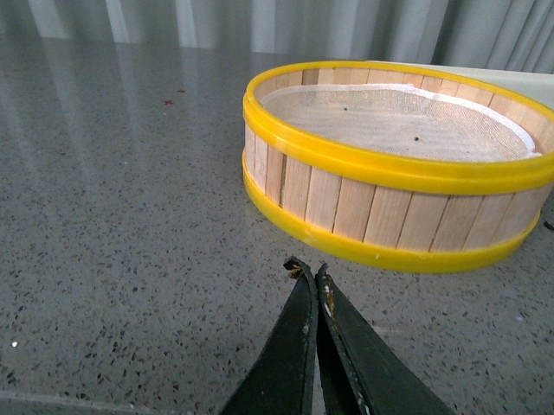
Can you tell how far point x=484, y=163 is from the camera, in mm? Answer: Close to 160 mm.
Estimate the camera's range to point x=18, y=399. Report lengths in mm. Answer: 129 mm from the camera.
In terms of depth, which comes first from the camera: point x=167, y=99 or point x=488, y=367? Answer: Point x=488, y=367 sits closer.
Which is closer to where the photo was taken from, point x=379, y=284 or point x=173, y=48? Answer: Point x=379, y=284 is in front.
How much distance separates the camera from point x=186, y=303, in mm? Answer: About 167 mm from the camera.
